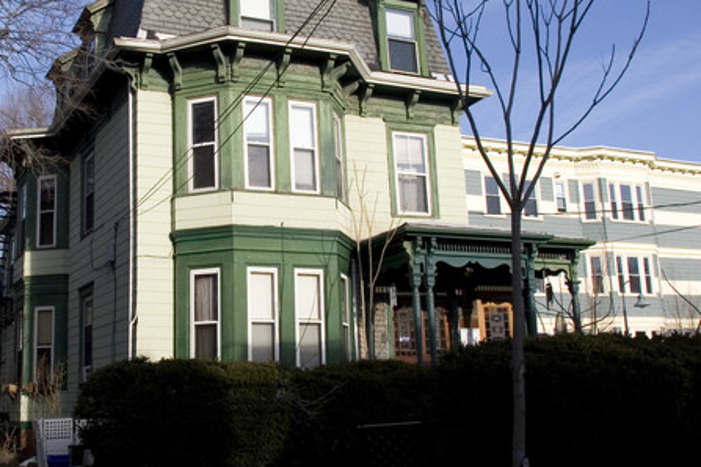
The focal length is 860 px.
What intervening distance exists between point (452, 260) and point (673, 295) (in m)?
25.1

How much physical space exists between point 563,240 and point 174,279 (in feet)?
24.8

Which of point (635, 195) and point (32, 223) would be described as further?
point (635, 195)

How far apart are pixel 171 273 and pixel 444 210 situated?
6.10 meters

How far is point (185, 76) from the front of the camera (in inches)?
604

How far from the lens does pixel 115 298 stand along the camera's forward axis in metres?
15.8

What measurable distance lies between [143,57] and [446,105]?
677 cm

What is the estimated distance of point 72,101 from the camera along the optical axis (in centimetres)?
1550

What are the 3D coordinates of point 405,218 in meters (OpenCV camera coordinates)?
(1.11, -0.31, 17.50)

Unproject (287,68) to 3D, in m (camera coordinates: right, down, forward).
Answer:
(-1.14, -3.01, 15.44)

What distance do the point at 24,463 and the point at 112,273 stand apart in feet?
14.6

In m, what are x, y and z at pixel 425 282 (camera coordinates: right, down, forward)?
(1.42, 0.93, 16.41)

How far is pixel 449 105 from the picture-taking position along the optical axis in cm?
1865

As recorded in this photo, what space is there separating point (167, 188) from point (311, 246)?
9.13ft

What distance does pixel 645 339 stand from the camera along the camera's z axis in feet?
24.2

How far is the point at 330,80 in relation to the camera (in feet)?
52.2

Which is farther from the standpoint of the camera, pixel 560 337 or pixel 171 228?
pixel 171 228

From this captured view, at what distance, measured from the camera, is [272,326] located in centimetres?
1490

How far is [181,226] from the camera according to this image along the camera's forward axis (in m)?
15.0

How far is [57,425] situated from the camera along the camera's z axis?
1500 cm

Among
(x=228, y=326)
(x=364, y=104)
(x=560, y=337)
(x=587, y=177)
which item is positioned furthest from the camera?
(x=587, y=177)

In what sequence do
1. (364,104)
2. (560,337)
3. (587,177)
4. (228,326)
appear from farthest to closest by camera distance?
(587,177) > (364,104) > (228,326) > (560,337)
